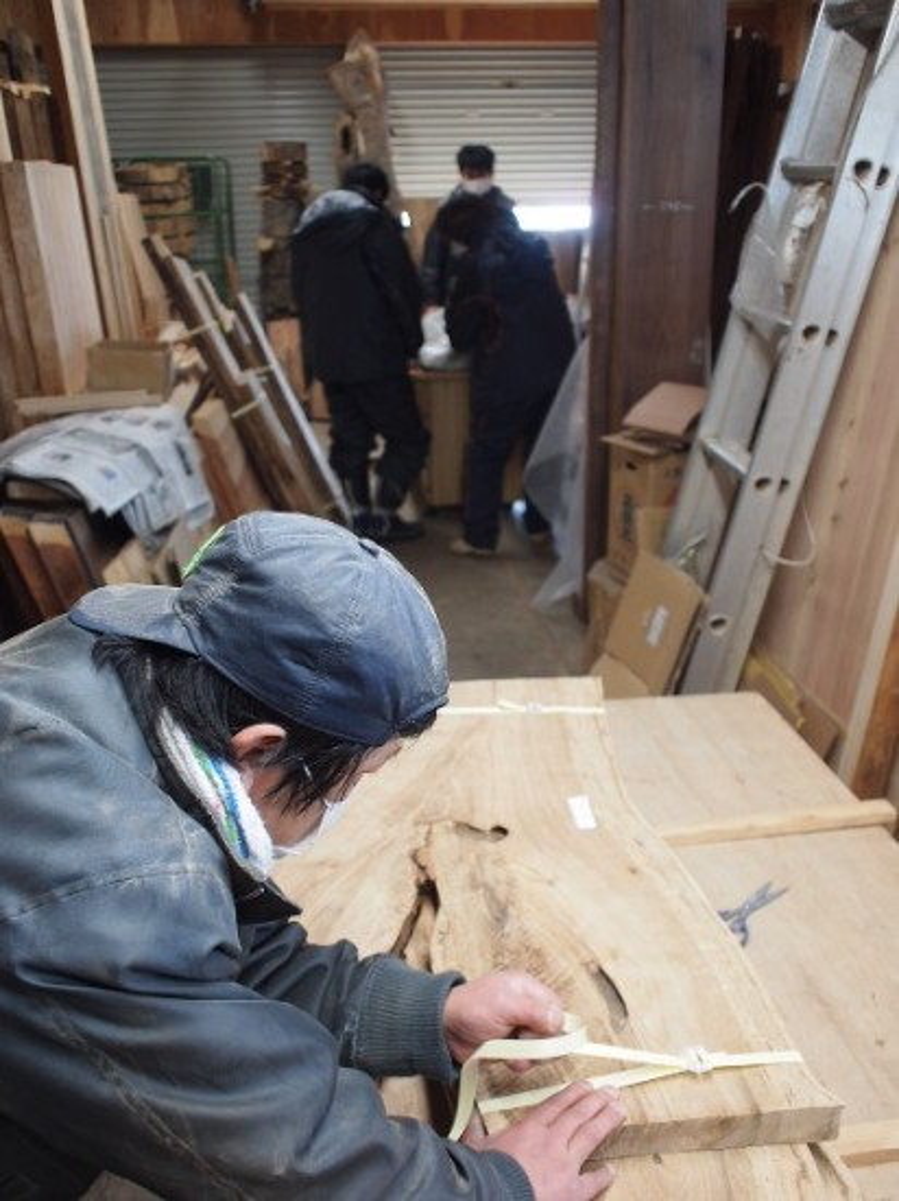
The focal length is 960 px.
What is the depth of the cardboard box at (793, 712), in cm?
257.9
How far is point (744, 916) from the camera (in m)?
1.637
